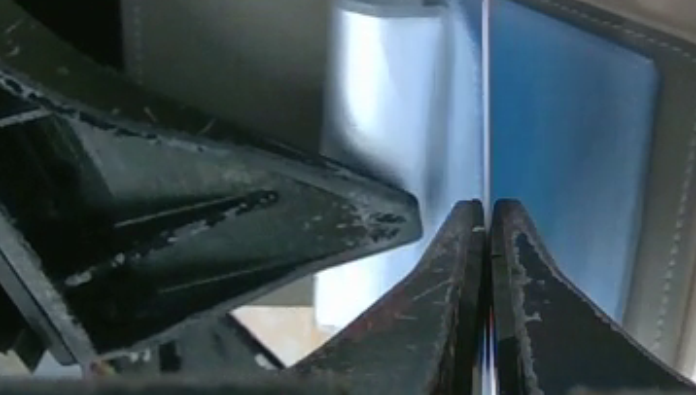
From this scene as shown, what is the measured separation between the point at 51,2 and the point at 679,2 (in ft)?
0.475

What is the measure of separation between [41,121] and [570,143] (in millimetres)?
107

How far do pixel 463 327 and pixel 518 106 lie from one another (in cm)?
8.4

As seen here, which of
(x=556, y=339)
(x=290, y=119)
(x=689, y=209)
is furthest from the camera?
(x=290, y=119)

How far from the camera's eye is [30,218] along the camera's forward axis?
0.189 metres

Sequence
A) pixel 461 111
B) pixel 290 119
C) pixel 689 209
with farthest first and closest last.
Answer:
pixel 290 119 → pixel 461 111 → pixel 689 209

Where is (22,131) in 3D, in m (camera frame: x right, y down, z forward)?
(-0.065, -0.014, 0.186)

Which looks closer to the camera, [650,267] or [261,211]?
[650,267]

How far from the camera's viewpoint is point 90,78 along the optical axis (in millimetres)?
181

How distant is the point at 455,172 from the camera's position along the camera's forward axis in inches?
7.20

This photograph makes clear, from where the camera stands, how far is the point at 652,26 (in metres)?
0.154

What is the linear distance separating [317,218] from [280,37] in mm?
42

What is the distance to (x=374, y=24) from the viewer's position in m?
0.172

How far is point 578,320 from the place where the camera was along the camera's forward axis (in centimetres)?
9.1

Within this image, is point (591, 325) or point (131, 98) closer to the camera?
point (591, 325)

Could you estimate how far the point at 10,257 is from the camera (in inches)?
7.44

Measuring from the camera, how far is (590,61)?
0.505 ft

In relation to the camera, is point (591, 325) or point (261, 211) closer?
point (591, 325)

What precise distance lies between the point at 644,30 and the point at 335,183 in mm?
72

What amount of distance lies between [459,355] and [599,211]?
0.086m

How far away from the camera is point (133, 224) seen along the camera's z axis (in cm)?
19.9

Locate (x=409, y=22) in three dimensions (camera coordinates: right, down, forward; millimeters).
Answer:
(13, -35, 169)

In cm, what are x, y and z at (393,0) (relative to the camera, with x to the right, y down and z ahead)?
(1.0, -4.1, 17.6)
